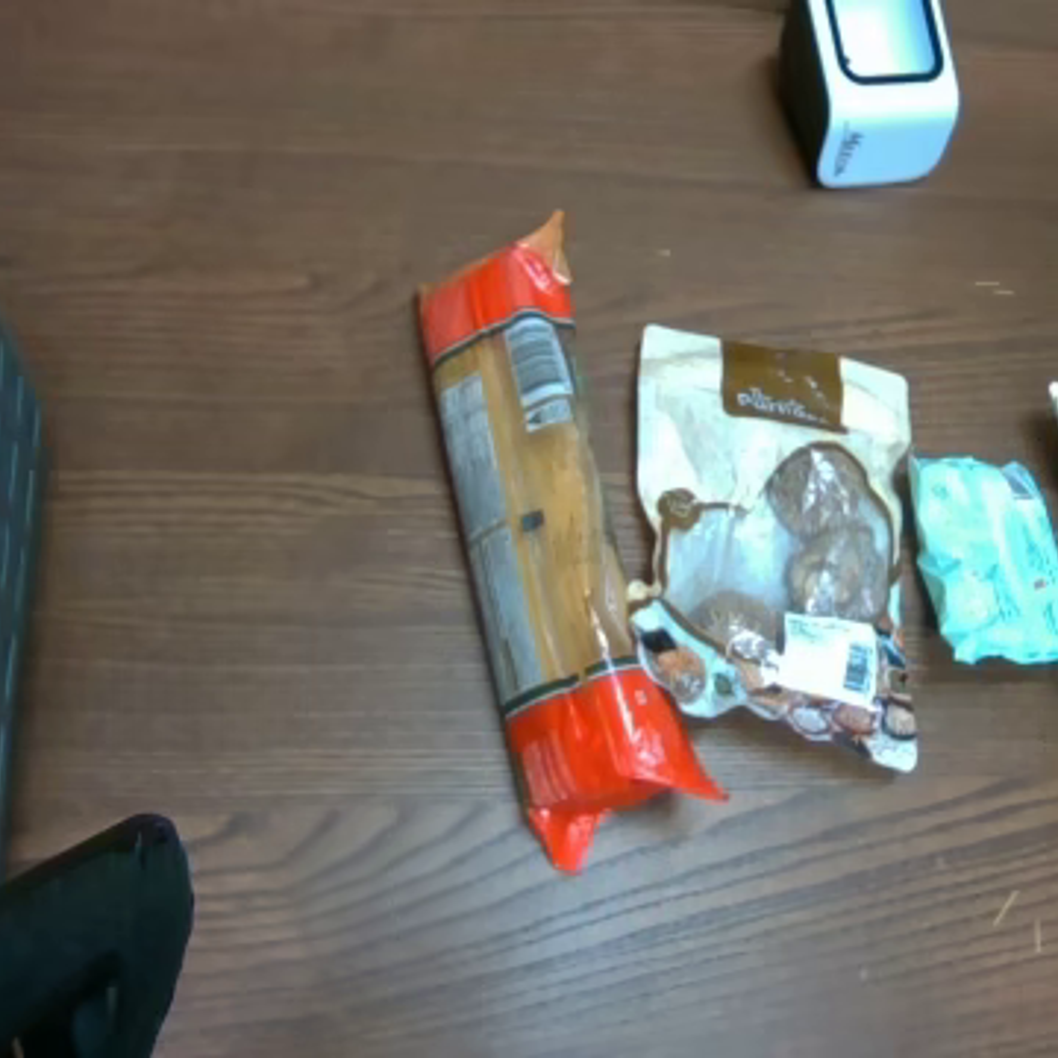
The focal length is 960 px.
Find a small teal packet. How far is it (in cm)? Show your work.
Pixel: (985, 539)
Opposite edges: (959, 455), (1018, 662)
Apparent size = sqrt((1018 - 959)**2 + (662 - 455)**2) = 215 px
Actual size ~ 11.4 cm
Depth = focal length * actual size / apparent size = 960 * 11.4 / 215 = 50.9 cm
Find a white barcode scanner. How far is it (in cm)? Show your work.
Pixel: (868, 74)
Opposite edges: (783, 94), (956, 94)
Apparent size = 956 - 783 = 173 px
Actual size ~ 10.8 cm
Depth = focal length * actual size / apparent size = 960 * 10.8 / 173 = 59.9 cm
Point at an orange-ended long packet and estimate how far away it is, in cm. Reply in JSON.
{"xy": [595, 730], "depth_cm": 38.9}
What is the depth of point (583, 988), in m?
0.397
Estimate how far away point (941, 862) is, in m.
0.447
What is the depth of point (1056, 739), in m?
0.484
